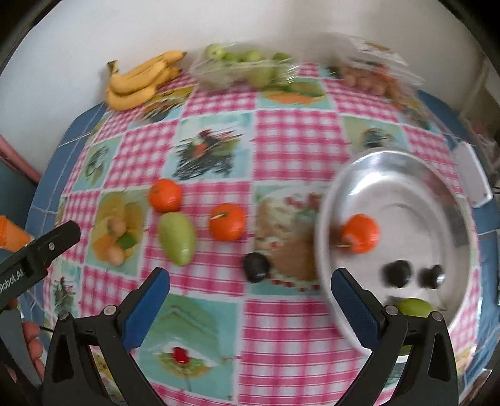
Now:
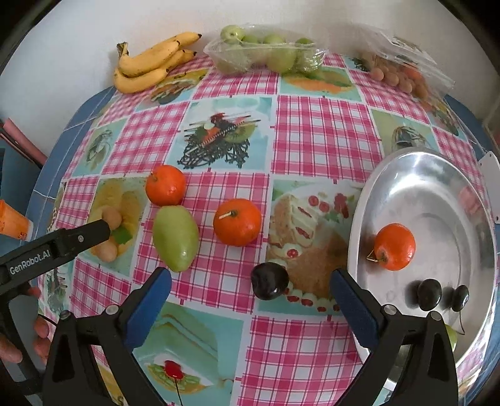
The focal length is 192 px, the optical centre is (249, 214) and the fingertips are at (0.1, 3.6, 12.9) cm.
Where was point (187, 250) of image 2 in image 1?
[187, 248]
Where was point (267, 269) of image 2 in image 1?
[254, 258]
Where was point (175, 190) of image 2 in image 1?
[173, 200]
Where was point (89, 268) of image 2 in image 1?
[97, 273]
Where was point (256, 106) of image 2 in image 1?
[238, 122]
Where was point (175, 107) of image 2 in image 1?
[166, 125]
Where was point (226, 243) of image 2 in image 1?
[219, 240]
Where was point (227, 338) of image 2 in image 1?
[225, 320]
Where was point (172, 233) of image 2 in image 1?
[173, 236]
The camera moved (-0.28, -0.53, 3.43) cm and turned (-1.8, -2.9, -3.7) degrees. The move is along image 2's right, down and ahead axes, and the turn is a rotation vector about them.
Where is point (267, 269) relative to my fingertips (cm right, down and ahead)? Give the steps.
Same point in image 1: (254, 258)
Lens distortion: small
With the camera's turn undone = (254, 258) rotated by (1.8, 2.9, 3.7) degrees = (261, 252)
Disparity in y = 252 - 269 = -17 px
Pixels from centre = 252 - 214 = 38 px
Depth = (focal length * move down - pixels from centre * move ahead) / disparity = (192 * (-0.53) - 38 * 3.43) / (-17) = (-101.76 - 130.34) / (-17) = -232.1 / (-17) = 13.7 cm
Right of the camera ~ 1.4 cm
Down from the camera ~ 4.0 cm
From the fingertips = (right, down, depth) - fingertips = (1.4, 4.0, 13.7) - (0.1, 3.6, 12.9) = (1.3, 0.4, 0.8) cm
Would closing now pinch that exact spot? maybe
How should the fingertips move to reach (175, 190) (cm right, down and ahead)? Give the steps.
Same point in image 1: (173, 200)
Lens distortion: small
With the camera's turn undone = (173, 200) rotated by (1.8, 2.9, 3.7) degrees = (185, 190)
Disparity in x = 185 - 175 = 10 px
Pixels from centre = 185 - 249 = -64 px
Depth = (focal length * move right - pixels from centre * move ahead) / disparity = (192 * (-0.28) - (-64) * 3.43) / 10 = (-53.76 - (-219.52)) / 10 = 165.76 / 10 = 16.6 cm
Right of the camera ~ -6.8 cm
Down from the camera ~ -2.2 cm
From the fingertips = (right, down, depth) - fingertips = (-6.8, -2.2, 16.6) - (0.1, 3.6, 12.9) = (-6.9, -5.8, 3.7) cm
Would closing now pinch that exact spot? no
